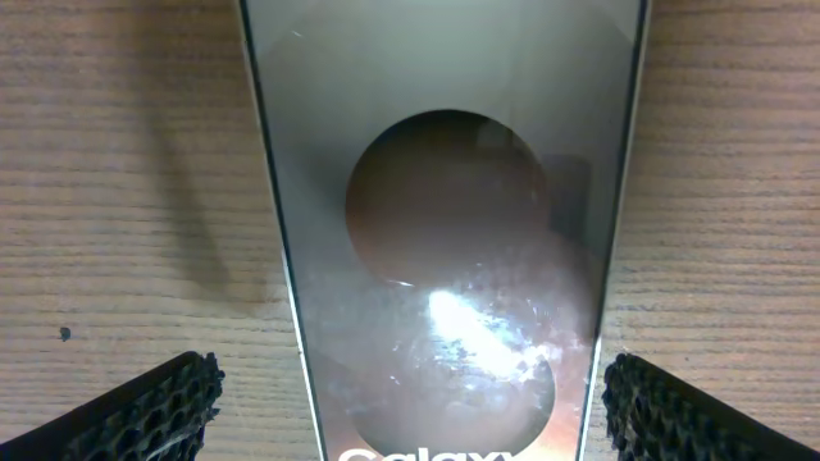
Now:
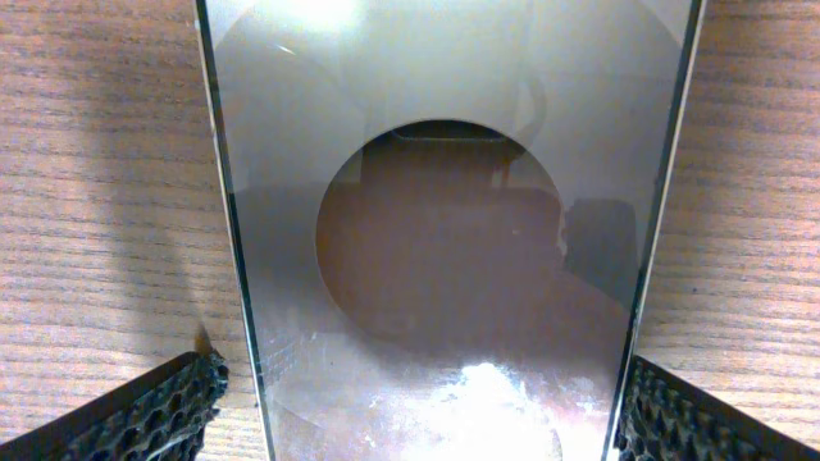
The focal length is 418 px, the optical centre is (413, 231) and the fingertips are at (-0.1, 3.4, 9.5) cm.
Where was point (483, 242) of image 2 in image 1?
[480, 209]
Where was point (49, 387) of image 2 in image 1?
[126, 347]
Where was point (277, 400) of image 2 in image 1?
[316, 348]
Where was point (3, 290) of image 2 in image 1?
[87, 267]
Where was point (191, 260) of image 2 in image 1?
[241, 236]
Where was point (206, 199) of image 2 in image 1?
[253, 184]
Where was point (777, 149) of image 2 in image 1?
[723, 121]
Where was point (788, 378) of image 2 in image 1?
[745, 315]
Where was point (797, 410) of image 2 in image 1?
[753, 342]
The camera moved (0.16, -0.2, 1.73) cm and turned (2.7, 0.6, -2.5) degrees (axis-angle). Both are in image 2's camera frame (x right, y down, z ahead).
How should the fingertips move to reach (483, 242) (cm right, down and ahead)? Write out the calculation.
Match in image 1: (480, 209)
Lens distortion: small, but the parallax is too slight for a reliable depth
Depth ≈ 7.6 cm
Right of the camera = (x - centre x) × depth / focal length = (483 - 413) × 7.6 / 418 = 1.3 cm
Down from the camera = (y - centre y) × depth / focal length = (242 - 231) × 7.6 / 418 = 0.2 cm
Offset = (right, down, depth) - fingertips = (1.3, 0.2, 7.6) - (-0.1, 3.4, 9.5) = (1.4, -3.2, -1.9) cm
Between the fingers? no
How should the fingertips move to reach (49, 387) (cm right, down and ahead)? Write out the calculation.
Match in image 1: (126, 347)
Lens distortion: small
Without the rotation = (126, 347) rotated by (-2.7, -0.6, 2.5) degrees = (110, 356)
Shift in x = 110 - 49 = 61 px
Pixels from centre = 110 - 413 = -303 px
Depth = (focal length × move right - pixels from centre × move ahead) / shift = (418 × 0.16 - (-303) × 1.73) / 61 = (66.88 - (-524.19)) / 61 = 591.07 / 61 = 9.7 cm
Right of the camera ≈ -8.6 cm
Down from the camera ≈ 3.7 cm
Offset = (right, down, depth) - fingertips = (-8.6, 3.7, 9.7) - (-0.1, 3.4, 9.5) = (-8.5, 0.3, 0.2) cm
Between the fingers? no
